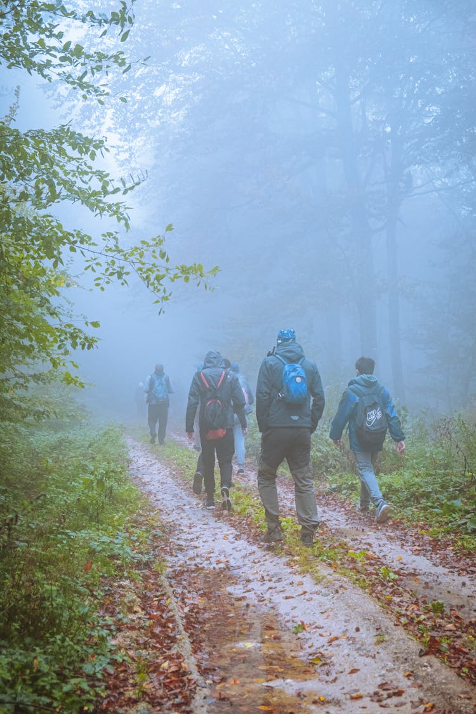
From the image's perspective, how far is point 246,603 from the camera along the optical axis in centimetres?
451

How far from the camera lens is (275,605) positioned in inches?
174

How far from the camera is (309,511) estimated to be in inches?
228

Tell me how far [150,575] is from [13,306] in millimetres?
3064

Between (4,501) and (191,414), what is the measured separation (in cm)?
320

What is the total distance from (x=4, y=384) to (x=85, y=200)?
3335 millimetres

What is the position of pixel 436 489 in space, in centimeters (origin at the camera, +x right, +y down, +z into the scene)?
(293, 196, 712)

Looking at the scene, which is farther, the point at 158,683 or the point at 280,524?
the point at 280,524

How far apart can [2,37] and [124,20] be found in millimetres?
1133

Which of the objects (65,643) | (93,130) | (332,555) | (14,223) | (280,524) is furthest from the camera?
(93,130)

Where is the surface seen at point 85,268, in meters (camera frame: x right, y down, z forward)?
(-1.64, -0.96, 5.20)

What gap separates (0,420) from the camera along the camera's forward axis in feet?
22.3

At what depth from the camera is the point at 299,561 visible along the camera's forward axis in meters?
5.23

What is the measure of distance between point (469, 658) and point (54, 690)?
260 centimetres

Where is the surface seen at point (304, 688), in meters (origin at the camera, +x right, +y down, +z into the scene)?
(0.42, 2.09, 3.03)

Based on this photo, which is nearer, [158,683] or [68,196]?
[158,683]

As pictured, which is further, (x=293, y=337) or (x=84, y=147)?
(x=293, y=337)

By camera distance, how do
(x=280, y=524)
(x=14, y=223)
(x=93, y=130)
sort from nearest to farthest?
(x=14, y=223)
(x=280, y=524)
(x=93, y=130)

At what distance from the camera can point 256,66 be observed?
20.9 m

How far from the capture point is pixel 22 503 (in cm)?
578

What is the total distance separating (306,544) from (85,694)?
345 cm

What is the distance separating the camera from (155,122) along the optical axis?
24.4m

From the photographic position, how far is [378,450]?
7.05 m
